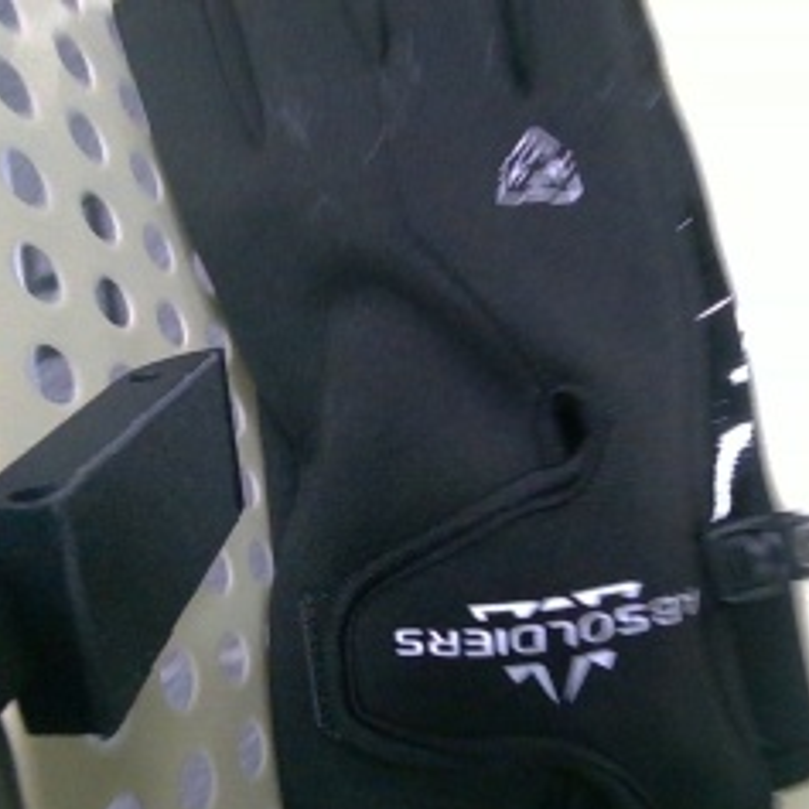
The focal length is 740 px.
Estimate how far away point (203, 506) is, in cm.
8.9
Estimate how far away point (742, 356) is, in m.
0.141
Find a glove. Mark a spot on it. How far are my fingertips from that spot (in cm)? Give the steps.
Where the fingertips would meet: at (527, 377), depth ≈ 10.8 cm
Glove: at (428, 162), depth ≈ 12.9 cm
Forward = object depth − fingertip depth = 12.9 − 10.8 = 2.1 cm
Right of the fingertips ≈ -1.6 cm
Down from the fingertips ≈ -3.9 cm
Straight-line distance = √(forward² + right² + down²) = √(2.1² + (-1.6)² + (-3.9)²) = 4.7 cm
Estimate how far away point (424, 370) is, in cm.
12.5
